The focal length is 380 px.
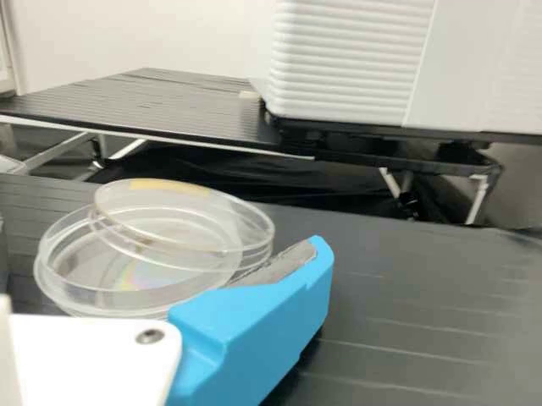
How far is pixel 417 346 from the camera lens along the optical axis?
0.151 meters

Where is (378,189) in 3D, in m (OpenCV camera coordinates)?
(0.262, -0.031, 0.921)

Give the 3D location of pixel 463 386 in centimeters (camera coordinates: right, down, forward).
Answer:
(6.8, 6.5, 13.5)

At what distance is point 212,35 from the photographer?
3.896ft

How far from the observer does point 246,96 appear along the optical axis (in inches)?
30.63

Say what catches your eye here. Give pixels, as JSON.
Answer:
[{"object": "dish", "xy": [128, 301]}, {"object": "lid", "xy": [166, 188]}]

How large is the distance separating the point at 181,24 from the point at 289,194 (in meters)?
0.704

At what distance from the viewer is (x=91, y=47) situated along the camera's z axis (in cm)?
123.8

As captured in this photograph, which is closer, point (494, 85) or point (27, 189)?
point (27, 189)

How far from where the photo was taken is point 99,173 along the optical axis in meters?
0.802

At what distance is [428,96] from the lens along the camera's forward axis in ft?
1.171

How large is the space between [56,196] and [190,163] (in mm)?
705

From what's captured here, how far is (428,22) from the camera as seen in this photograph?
32.4 centimetres

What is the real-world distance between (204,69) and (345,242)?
3.738 feet

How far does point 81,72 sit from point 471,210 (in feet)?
4.187

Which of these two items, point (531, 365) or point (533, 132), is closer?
point (531, 365)

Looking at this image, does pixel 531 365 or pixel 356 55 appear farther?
pixel 356 55

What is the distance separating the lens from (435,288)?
0.618 feet
